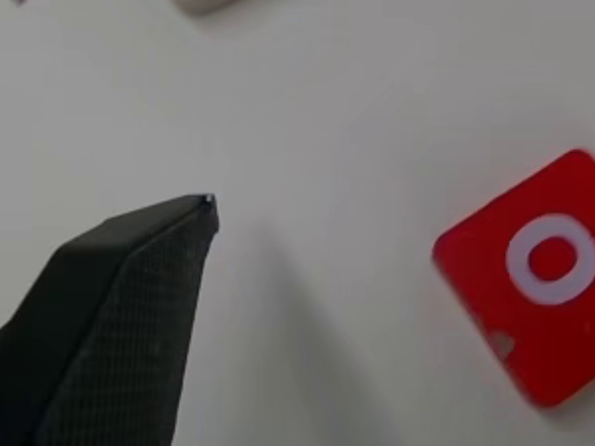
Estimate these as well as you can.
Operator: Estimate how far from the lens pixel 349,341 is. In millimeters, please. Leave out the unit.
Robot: 131
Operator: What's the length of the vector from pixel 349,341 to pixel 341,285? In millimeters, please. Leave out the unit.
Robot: 9
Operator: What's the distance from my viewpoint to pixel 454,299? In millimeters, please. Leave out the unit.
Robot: 130
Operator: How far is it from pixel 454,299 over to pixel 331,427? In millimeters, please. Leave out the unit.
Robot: 28
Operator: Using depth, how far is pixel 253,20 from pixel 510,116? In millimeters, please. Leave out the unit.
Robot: 52
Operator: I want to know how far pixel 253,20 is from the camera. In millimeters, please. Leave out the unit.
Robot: 149
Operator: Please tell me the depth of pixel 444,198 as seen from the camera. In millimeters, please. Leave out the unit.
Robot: 133
